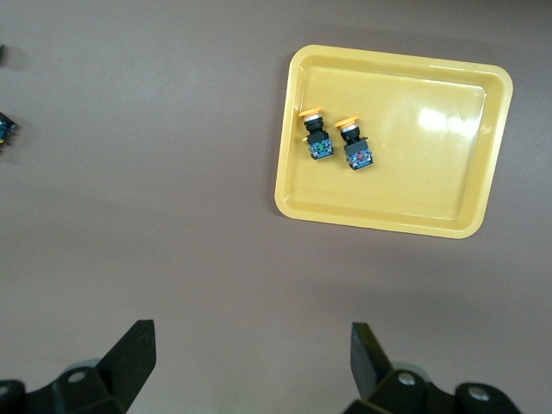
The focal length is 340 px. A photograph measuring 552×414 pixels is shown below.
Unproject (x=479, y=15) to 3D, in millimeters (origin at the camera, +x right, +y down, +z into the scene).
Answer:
(305, -291, 500)

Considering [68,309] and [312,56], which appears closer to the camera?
[312,56]

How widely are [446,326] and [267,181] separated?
0.407 meters

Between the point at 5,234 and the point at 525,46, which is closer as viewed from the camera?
the point at 525,46

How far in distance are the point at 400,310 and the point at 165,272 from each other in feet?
1.390

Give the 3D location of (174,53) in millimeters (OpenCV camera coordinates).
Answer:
(-165, -248, 529)

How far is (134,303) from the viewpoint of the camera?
61.0 cm

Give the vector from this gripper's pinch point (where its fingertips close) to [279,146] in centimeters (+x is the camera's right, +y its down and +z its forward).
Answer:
(1.2, -16.2, 38.5)

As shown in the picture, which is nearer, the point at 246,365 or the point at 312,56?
the point at 312,56

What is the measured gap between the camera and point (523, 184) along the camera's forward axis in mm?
540

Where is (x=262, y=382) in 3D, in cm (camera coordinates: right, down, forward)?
(-2.9, 32.8, 62.5)

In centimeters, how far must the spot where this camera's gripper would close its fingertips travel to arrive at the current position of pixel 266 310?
45.3

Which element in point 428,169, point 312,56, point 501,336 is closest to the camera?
point 312,56

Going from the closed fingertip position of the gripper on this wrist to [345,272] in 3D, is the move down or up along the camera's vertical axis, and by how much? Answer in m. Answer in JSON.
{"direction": "down", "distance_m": 0.053}

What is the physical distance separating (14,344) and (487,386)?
2.659ft

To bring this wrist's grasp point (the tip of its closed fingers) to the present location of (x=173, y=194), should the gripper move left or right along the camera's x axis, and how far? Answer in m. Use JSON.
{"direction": "left", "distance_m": 0.168}

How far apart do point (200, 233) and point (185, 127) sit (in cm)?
18.1

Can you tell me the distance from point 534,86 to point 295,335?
0.566m

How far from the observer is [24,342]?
63.4 centimetres

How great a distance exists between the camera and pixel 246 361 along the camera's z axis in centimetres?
61.9

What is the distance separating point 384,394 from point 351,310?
0.519 metres

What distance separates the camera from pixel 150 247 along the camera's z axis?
58.9 centimetres

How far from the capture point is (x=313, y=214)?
21.45 inches

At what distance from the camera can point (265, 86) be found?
0.533 m

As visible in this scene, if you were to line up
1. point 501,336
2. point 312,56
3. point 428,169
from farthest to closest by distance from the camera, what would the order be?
point 501,336 → point 428,169 → point 312,56

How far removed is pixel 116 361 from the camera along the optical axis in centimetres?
11.3

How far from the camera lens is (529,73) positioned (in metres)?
0.511
